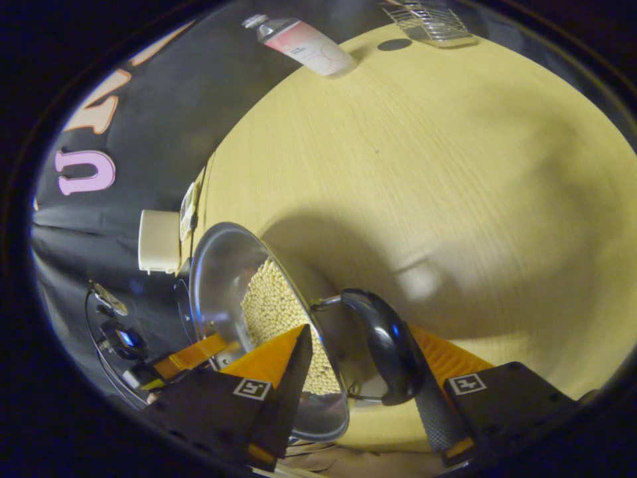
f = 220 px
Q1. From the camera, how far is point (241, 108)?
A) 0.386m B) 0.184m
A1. A

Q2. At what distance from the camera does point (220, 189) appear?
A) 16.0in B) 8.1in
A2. A

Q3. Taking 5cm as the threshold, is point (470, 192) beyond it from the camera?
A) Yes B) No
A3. A

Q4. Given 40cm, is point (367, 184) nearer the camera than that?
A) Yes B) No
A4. A

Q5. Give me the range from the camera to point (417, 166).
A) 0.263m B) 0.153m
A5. B

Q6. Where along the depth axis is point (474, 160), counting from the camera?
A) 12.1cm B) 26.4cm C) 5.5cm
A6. A

